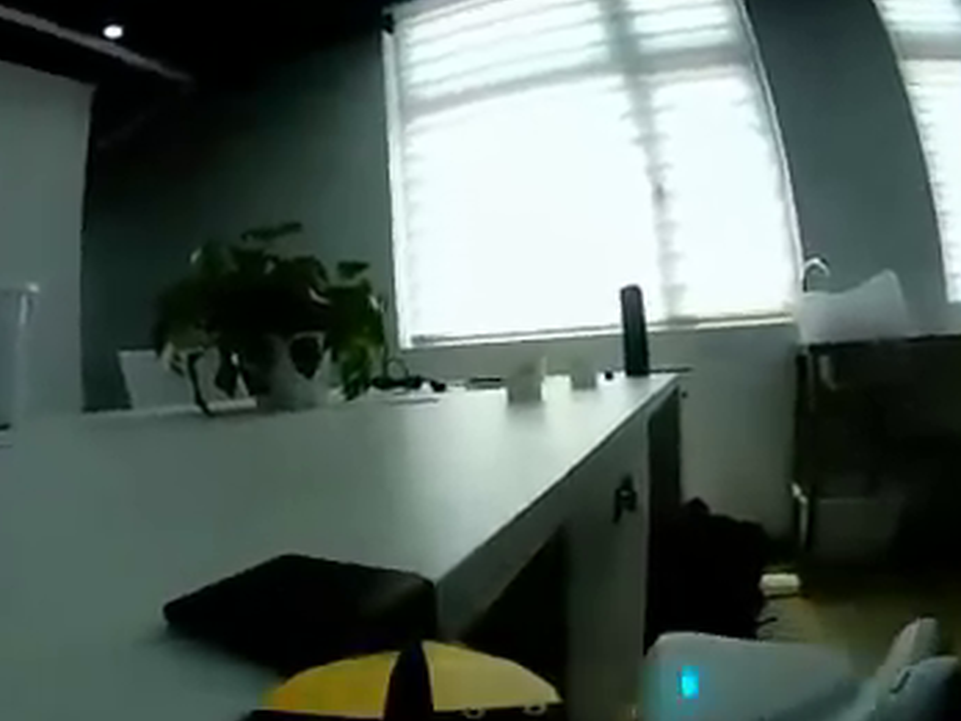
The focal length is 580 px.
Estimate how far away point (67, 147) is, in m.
2.741
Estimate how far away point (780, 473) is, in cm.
185.1
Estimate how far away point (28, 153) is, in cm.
251.5
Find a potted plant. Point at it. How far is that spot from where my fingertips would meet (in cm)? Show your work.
Where the fingertips would meet: at (396, 590), depth ≈ 12.4 cm
Potted plant: at (263, 313), depth ≈ 93.9 cm
Ahead = object depth - fingertip depth = 93.9 - 12.4 = 81.5 cm
Right of the fingertips ≈ -23.5 cm
Down from the fingertips ≈ -13.7 cm
Straight-line distance = √(ahead² + right² + down²) = √(81.5² + (-23.5)² + (-13.7)²) = 85.9 cm
